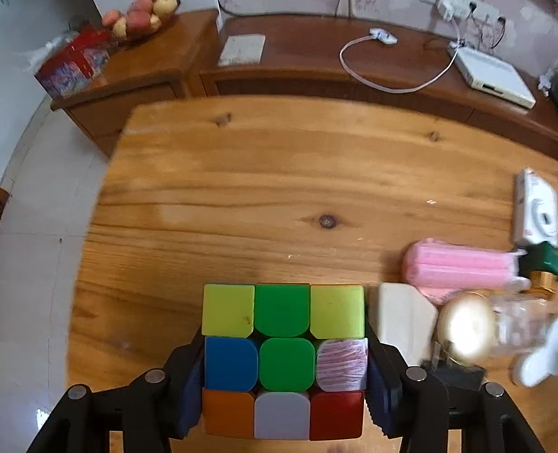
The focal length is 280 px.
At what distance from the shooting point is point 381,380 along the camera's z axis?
0.069 m

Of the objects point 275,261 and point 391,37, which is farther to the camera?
point 391,37

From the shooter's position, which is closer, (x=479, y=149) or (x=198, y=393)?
(x=198, y=393)

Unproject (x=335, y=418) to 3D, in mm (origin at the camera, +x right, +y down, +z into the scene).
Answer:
(18, 60, 71)

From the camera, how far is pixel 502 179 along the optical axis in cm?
21.4

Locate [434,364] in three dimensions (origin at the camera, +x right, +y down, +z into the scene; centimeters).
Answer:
(9.8, 8.5, 14.0)

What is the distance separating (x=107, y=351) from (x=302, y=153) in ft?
0.738

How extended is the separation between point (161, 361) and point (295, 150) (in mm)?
195

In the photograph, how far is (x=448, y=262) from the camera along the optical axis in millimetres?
148

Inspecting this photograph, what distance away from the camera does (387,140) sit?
0.757 ft

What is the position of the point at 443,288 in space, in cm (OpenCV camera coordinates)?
(11.2, 4.0, 16.2)

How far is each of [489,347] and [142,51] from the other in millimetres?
933

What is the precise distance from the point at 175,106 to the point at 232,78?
22.13 inches

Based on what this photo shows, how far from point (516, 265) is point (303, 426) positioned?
184 millimetres

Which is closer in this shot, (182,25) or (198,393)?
(198,393)

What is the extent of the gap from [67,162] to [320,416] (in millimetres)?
1564

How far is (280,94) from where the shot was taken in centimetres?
79.7

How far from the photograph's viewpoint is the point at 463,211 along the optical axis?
0.203 metres

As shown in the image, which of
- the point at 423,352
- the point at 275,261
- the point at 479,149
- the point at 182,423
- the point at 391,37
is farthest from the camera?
the point at 391,37

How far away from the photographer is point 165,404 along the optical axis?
2.37 inches

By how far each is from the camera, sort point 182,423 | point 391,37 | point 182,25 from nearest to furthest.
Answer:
1. point 182,423
2. point 182,25
3. point 391,37

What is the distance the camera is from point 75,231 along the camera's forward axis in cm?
95.6

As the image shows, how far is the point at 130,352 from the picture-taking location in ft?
0.562
